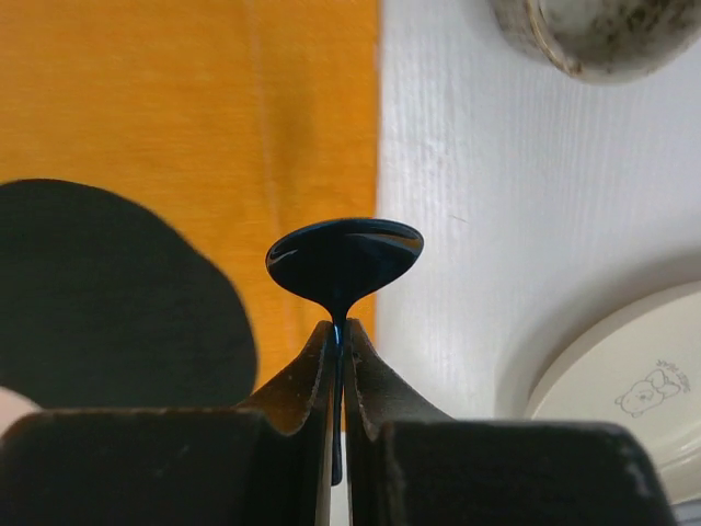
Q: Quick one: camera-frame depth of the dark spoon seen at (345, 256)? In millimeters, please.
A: The depth is 126 mm.
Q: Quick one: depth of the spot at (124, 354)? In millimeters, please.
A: The depth is 227 mm.
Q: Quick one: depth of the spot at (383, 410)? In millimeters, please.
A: The depth is 74 mm.
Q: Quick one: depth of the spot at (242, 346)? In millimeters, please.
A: The depth is 232 mm.
